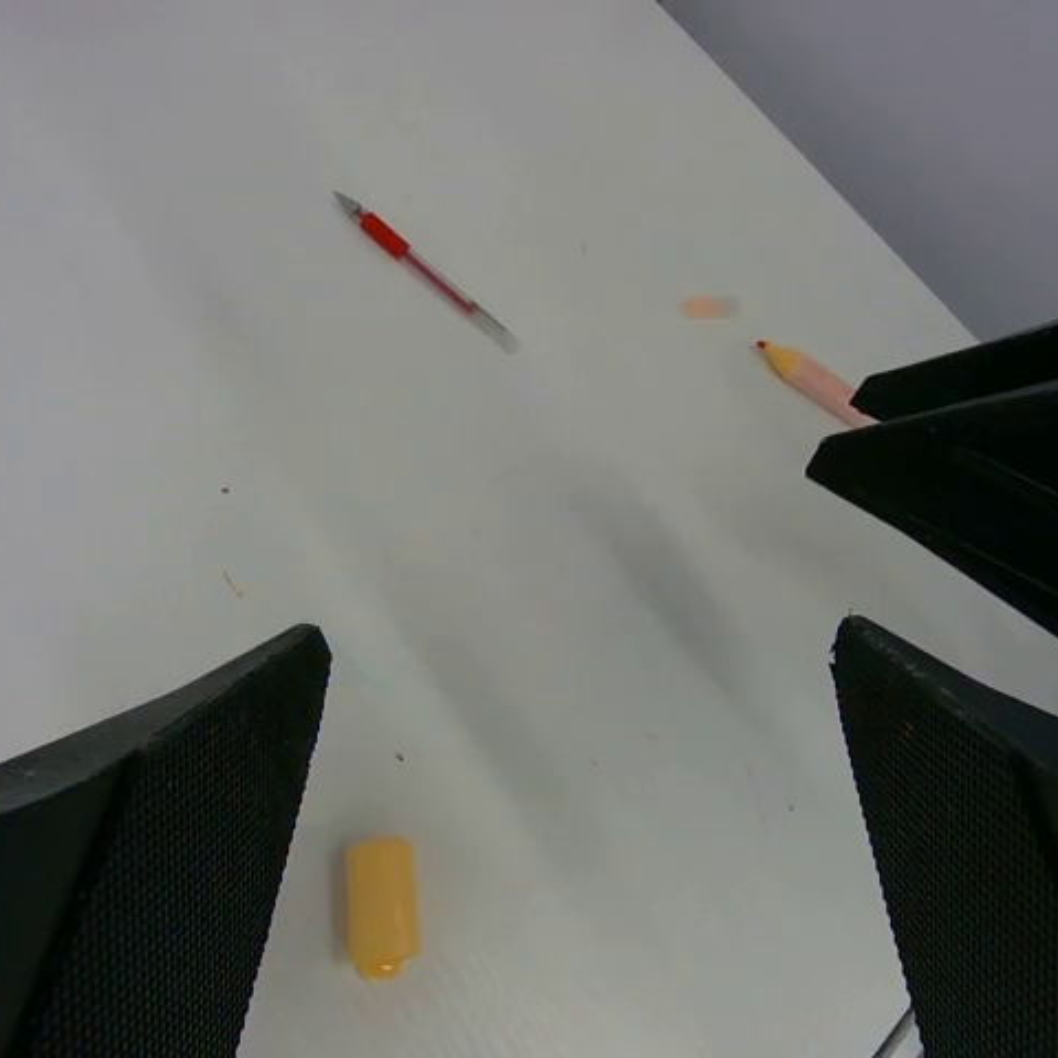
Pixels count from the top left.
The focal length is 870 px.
### Hey, how would you shift the orange pen cap at pixel (378, 904) so it ends up where the orange-peach pen at pixel (810, 378) is? Use the camera's left/right, up/down and forward/back. [m]
0.215 meters to the right, 0.226 meters up, 0.257 meters forward

### The red pen at pixel (428, 265) is the destination. Which way should the orange-peach pen at pixel (810, 378) be pushed: left or right?
left

### The orange pen cap at pixel (378, 904) is the goal; which way does the red pen at pixel (428, 265) move relative to the camera: farther or closer?
closer

### Would a 0.01 meters gap between the fingers be wide enough for the orange pen cap at pixel (378, 904)? Answer yes or no.
no

